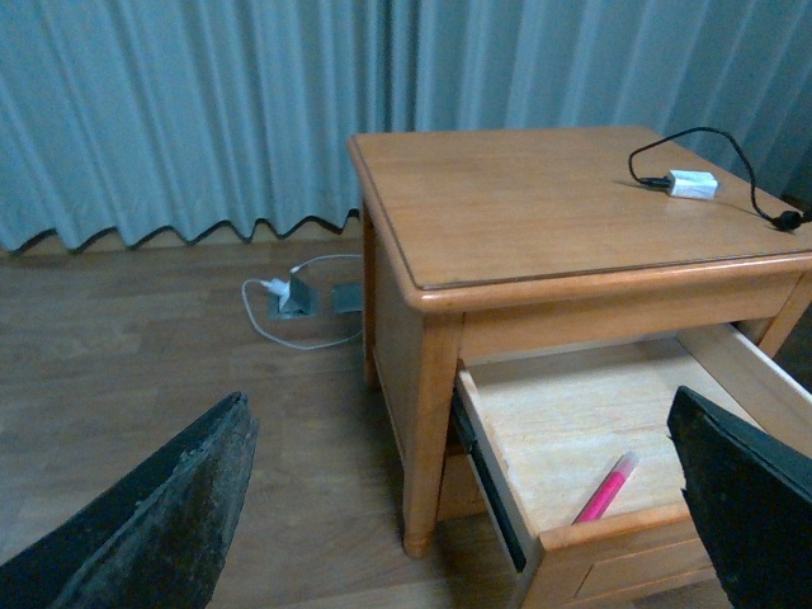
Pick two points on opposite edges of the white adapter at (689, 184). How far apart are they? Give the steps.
Real span ≈ 5.5 cm
Edge pixels: (670, 184), (717, 184)
Apparent span = 717 - 670 = 47 px
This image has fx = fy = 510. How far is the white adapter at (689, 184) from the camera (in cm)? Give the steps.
Distance from the camera = focal length × real span / apparent span = 510 × 5.5 / 47 = 59.7 cm
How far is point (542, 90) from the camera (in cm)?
138.3
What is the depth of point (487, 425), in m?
0.482
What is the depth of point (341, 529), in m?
0.800
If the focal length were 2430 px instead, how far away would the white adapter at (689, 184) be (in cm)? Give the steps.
Distance from the camera = focal length × real span / apparent span = 2430 × 5.5 / 47 = 284.4 cm
